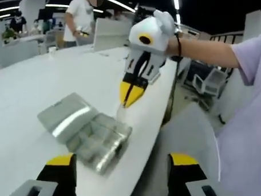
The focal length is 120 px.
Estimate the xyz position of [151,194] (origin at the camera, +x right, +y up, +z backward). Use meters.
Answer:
(0.056, -0.232, -0.225)

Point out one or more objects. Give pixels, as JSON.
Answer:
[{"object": "large white rounded table", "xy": [11, 107]}, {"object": "thin clear plastic divider", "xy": [120, 109]}, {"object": "clear plastic compartment box", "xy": [97, 137]}]

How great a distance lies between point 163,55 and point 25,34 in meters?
4.15

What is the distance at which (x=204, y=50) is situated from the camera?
10.69 inches

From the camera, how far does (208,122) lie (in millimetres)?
278

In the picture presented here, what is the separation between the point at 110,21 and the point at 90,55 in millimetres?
534

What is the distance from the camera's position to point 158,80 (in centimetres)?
85.7

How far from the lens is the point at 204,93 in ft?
6.64

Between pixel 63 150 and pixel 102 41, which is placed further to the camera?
pixel 102 41

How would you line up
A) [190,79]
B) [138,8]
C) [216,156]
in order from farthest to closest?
[190,79] > [138,8] > [216,156]

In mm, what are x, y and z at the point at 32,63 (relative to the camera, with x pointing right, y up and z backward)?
(-767, 286, -711)

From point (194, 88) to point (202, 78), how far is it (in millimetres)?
558

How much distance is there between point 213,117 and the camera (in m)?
2.05

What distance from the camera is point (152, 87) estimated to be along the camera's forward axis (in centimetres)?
72.5

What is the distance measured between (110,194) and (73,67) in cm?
77.4

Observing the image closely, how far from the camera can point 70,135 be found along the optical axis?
0.926 ft

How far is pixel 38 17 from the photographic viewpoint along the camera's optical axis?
7.301 feet

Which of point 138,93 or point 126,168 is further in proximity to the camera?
point 126,168
